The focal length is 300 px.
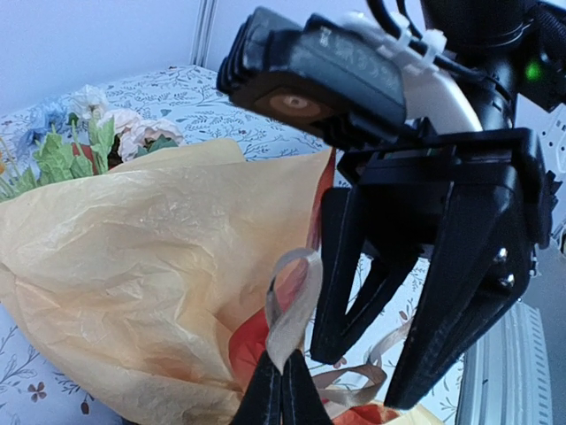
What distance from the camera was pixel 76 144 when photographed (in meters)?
0.253

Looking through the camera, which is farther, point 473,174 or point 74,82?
point 74,82

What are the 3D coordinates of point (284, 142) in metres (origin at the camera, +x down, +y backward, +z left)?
(-0.101, -0.459, -0.006)

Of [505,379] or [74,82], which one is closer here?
[505,379]

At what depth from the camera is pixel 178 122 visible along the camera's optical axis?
16.94 inches

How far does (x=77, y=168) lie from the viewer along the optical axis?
0.789 ft

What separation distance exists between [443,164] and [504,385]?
27.1cm

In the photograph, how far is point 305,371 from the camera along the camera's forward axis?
0.247 feet

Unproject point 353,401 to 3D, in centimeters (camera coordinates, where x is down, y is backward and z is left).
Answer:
(10.4, -13.6, -3.9)

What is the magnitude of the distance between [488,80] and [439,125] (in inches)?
1.82

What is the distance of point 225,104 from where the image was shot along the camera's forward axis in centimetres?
52.4

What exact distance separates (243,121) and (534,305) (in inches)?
21.06

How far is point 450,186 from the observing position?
0.297ft

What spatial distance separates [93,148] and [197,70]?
50.1cm

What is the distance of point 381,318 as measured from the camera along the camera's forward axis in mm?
246

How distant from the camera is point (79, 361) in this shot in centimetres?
12.1

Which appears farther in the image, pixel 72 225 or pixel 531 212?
pixel 72 225
